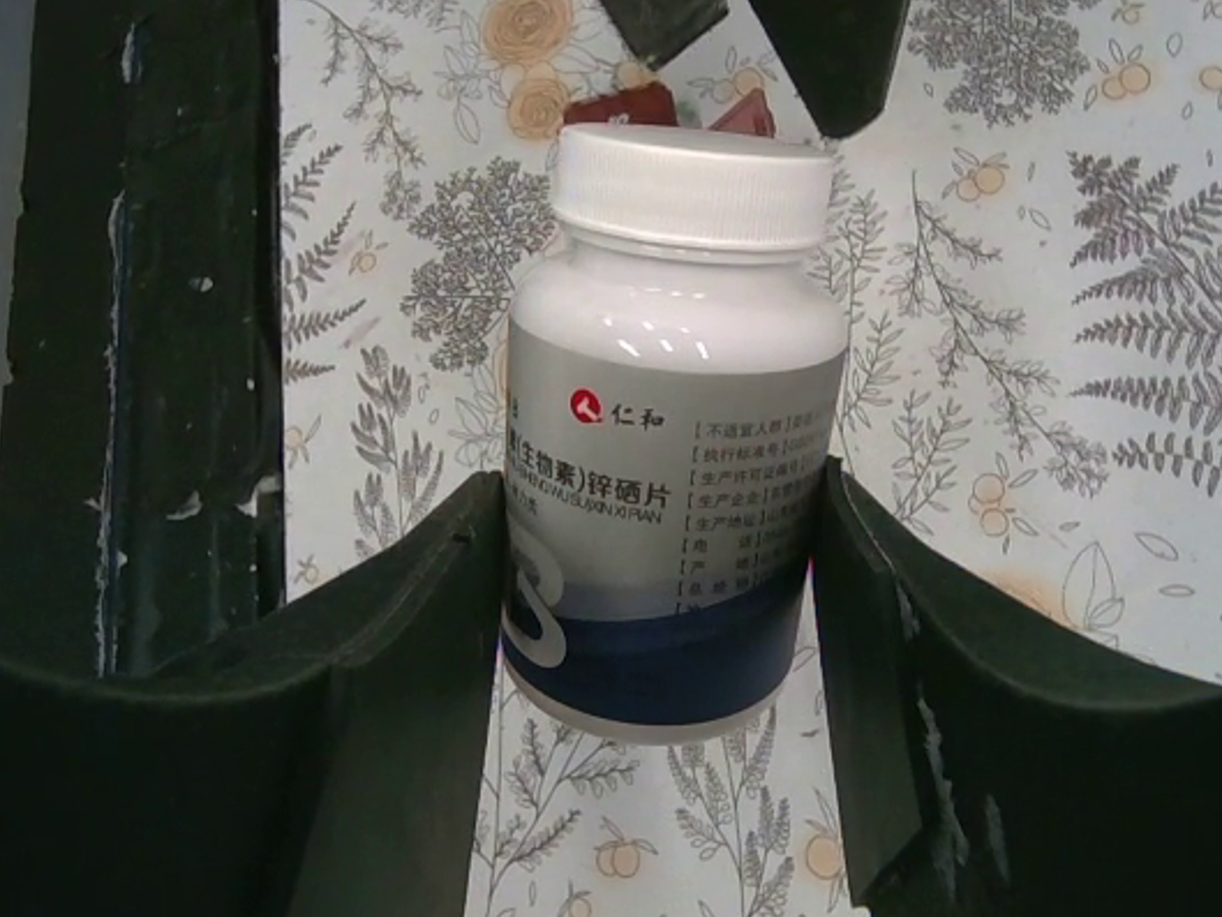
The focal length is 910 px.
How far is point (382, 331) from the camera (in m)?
0.34
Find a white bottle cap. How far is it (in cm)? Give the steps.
Location: (680, 188)
Opposite edges: (557, 175), (828, 202)
Span in pixels = sqrt((828 - 557)^2 + (202 - 175)^2) = 272 px
Actual span: about 3.6 cm
Distance from the camera = focal length * actual span / span in pixels = 910 * 3.6 / 272 = 12.0 cm
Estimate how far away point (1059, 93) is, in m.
0.31
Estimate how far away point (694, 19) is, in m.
0.11
